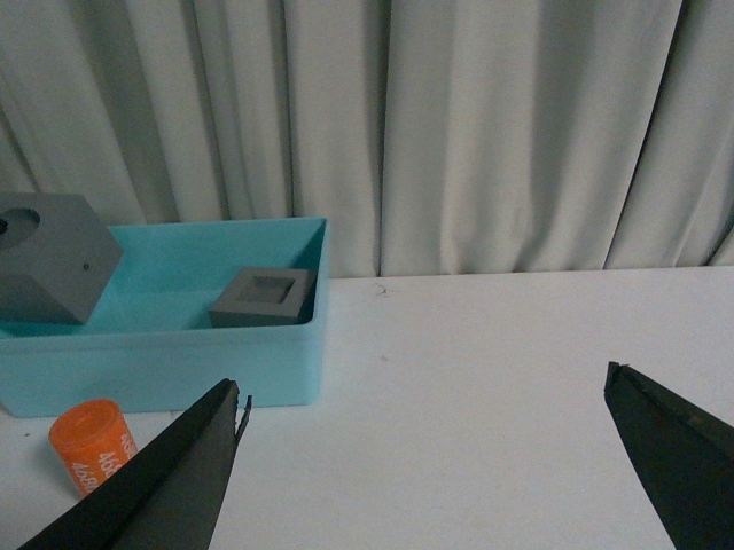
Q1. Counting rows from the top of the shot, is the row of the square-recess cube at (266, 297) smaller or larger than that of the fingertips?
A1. Smaller.

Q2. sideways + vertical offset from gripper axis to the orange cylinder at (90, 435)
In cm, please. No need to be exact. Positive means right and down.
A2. -21, 19

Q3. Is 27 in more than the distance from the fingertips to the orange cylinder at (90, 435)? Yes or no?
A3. Yes.

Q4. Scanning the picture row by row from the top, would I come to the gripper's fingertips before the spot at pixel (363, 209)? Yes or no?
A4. No.

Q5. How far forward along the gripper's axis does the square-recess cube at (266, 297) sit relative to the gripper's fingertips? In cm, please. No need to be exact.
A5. 32

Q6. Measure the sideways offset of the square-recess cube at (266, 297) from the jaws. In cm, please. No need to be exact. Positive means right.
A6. -11

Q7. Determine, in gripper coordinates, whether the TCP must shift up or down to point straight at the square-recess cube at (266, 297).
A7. down

